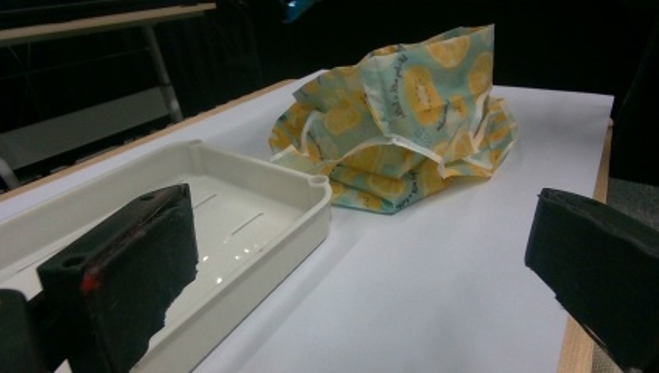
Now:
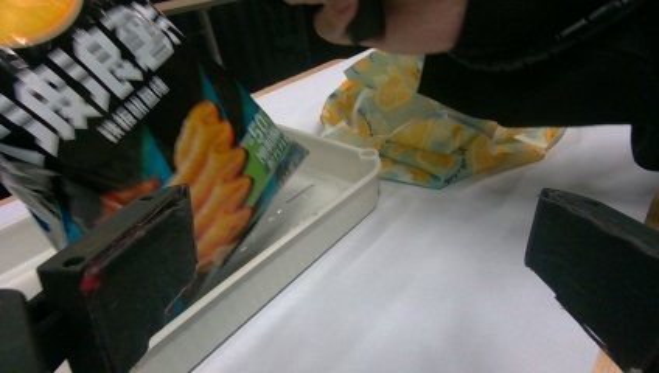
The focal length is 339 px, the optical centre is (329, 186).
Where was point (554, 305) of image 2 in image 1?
[509, 334]
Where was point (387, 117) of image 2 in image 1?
[337, 141]
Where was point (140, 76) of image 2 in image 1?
moved
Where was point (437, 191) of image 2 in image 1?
[390, 217]
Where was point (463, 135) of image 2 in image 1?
[413, 159]
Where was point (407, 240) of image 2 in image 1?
[361, 270]
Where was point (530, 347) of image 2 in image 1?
out of view
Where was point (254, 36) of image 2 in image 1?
[204, 54]
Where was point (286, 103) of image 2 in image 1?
[236, 124]
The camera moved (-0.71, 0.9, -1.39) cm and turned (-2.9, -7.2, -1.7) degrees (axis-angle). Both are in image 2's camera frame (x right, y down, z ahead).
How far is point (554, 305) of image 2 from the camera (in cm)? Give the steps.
Match in image 1: (509, 334)
Lens distortion: small
Without the rotation = (509, 334) rotated by (2.9, 7.2, 1.7) degrees = (558, 331)
Parallax in y = 331 - 305 = 26 px
Pixels from centre = 331 - 186 = 145 px
Depth = (focal length * move down - pixels from centre * move ahead) / parallax = (339 * 0.9 - 145 * (-1.39)) / 26 = (305.1 - (-201.55)) / 26 = 506.65 / 26 = 19.5 cm
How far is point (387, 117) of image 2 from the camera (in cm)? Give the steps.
Match in image 1: (337, 141)
Lens distortion: small
Without the rotation = (337, 141) rotated by (2.9, 7.2, 1.7) degrees = (382, 124)
Parallax in y = 124 - 117 = 7 px, too small to triangulate
Estimated depth ~ 31.8 cm
